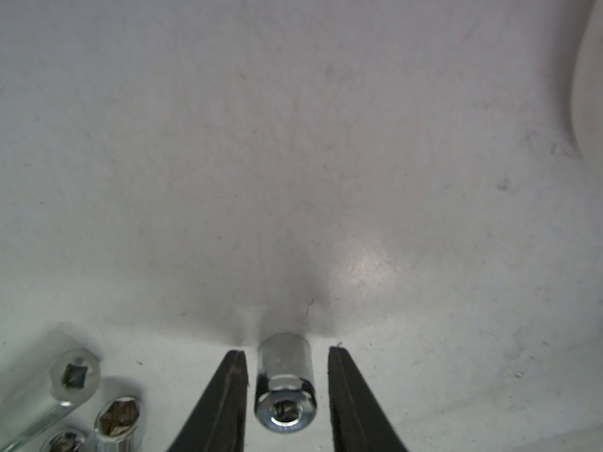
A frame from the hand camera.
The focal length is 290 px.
Operator: How much distance separates the camera from the socket?
(a) 49 mm
(b) 153 mm
(c) 87 mm
Robot: c
